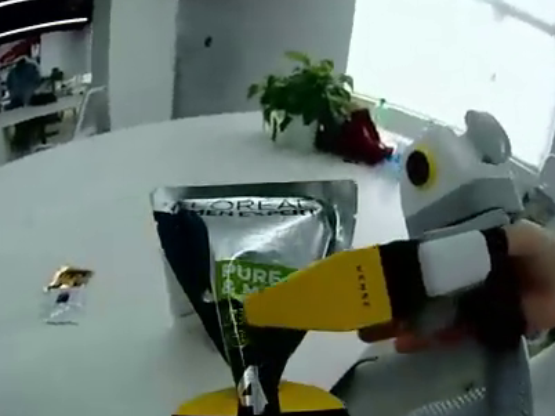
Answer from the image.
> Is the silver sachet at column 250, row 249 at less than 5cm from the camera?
no
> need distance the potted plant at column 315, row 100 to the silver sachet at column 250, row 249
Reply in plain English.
Best guess: 89.0cm.
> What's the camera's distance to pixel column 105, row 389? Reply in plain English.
Maybe 22.5cm.
